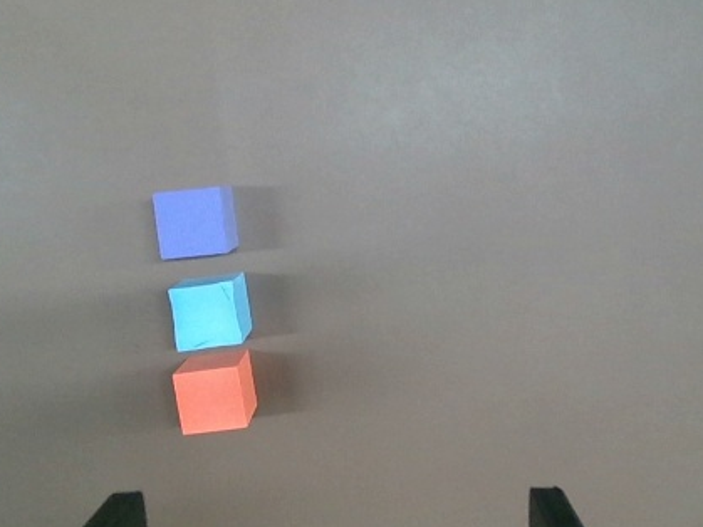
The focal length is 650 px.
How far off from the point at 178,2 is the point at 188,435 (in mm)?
432

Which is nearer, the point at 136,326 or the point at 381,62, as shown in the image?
the point at 381,62

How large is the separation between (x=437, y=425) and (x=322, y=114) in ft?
1.110

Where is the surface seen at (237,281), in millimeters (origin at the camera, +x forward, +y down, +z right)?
(626, 17, -108)

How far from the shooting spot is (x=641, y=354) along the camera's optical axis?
2.173 ft

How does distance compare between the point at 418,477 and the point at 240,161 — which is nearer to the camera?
the point at 240,161

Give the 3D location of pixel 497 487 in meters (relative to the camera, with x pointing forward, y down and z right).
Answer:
(0.686, 0.240, 0.156)

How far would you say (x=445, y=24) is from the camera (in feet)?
2.035

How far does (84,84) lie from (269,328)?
296 mm

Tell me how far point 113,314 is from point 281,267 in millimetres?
177

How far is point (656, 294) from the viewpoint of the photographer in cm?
65.3

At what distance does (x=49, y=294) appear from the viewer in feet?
2.182

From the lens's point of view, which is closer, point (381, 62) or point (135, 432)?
point (381, 62)

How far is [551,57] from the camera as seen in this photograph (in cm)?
62.2

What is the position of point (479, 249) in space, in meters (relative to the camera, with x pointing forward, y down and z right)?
(0.650, -0.014, 0.129)

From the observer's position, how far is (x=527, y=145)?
635 mm

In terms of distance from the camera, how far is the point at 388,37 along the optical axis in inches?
24.53

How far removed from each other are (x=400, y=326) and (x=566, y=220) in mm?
199

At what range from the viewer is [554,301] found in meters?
0.656

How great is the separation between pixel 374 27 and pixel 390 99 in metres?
0.069

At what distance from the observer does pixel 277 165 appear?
0.643 meters
